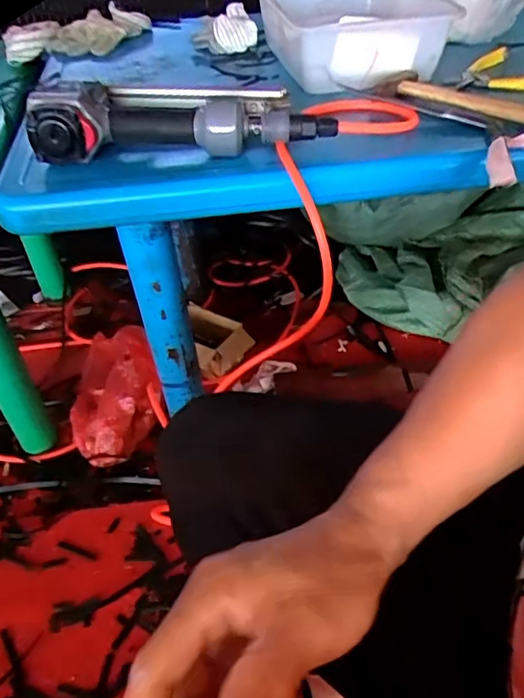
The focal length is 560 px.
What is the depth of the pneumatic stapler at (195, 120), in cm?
53.9
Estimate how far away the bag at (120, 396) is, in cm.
93.5
